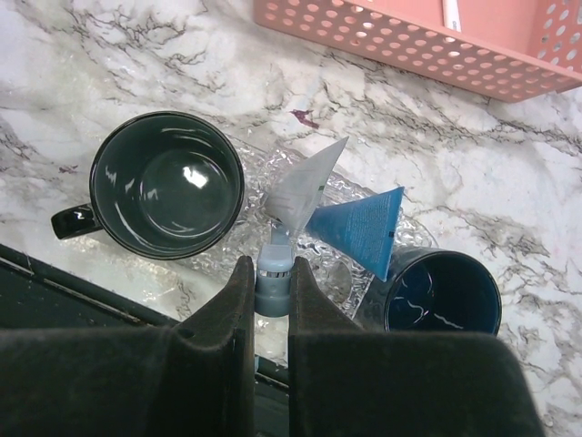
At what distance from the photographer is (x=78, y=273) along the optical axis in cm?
29.1

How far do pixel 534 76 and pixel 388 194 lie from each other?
0.217m

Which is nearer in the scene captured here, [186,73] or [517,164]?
[186,73]

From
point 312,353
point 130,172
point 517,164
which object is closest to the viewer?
point 312,353

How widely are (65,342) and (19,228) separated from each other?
320mm

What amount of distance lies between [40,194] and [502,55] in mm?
381

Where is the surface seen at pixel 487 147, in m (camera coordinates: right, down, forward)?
(0.193, -0.073, 0.351)

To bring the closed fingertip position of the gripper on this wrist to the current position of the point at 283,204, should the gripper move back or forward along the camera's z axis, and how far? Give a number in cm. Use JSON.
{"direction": "forward", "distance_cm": 5.0}

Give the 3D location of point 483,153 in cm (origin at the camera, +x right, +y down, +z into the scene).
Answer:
(18.8, -6.7, 35.0)

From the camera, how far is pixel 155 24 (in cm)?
29.8

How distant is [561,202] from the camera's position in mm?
366

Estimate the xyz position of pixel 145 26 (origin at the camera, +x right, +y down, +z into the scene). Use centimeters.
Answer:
(-12.5, -16.3, 29.7)

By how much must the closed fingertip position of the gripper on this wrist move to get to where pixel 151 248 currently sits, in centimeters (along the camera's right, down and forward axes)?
(-8.4, -0.2, 7.6)

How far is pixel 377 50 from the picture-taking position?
308mm

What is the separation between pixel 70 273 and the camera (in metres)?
0.290

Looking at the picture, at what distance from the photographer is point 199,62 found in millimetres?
304

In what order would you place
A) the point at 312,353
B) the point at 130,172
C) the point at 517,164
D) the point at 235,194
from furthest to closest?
1. the point at 517,164
2. the point at 130,172
3. the point at 235,194
4. the point at 312,353

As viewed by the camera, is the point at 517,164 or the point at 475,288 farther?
the point at 517,164

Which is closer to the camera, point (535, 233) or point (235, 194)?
point (235, 194)

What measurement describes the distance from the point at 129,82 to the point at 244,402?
0.294 meters

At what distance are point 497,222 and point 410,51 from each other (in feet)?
0.616

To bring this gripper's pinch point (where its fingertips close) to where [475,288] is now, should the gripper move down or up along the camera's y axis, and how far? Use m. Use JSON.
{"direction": "down", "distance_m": 0.032}

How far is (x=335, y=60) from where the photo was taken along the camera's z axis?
1.064 feet

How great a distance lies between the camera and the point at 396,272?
0.805 feet

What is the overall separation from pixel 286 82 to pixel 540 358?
1.235ft

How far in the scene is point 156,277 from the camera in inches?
11.88

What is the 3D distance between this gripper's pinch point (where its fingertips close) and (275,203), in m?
0.073
